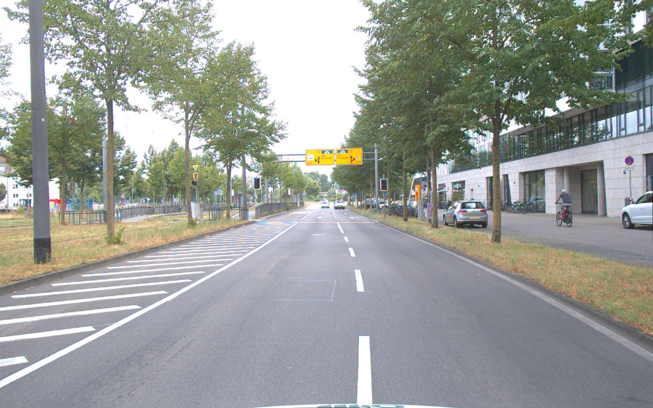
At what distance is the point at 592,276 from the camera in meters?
9.63

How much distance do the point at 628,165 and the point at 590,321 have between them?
76.1 ft

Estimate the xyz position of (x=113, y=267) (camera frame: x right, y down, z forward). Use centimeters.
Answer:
(-510, 149, 1282)

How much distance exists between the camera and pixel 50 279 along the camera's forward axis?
409 inches

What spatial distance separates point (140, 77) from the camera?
56.2 feet

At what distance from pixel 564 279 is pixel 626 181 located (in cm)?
2791

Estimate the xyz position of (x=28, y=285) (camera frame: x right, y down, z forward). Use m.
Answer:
(-5.33, 1.41, 9.63)

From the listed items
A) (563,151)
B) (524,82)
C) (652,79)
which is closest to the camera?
(524,82)

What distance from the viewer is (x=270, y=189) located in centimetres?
6076

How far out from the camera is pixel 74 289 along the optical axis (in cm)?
955

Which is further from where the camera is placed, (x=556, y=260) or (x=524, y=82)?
(x=524, y=82)

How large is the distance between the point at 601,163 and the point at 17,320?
1540 inches

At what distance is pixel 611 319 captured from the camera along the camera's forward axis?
6804mm

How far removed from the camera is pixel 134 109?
15803 millimetres

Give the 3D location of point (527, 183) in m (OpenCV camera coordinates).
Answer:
(18.44, -1.51, 51.73)

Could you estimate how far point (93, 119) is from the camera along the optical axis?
1406 inches

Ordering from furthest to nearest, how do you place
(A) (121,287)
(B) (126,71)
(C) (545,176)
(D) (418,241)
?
(C) (545,176) > (D) (418,241) > (B) (126,71) > (A) (121,287)

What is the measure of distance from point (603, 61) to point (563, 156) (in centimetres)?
2986

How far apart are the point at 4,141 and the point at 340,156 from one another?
36.8 metres

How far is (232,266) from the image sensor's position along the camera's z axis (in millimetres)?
12985

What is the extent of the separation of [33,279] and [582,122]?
43.0 meters

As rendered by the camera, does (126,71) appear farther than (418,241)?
No

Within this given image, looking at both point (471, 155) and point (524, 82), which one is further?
point (471, 155)
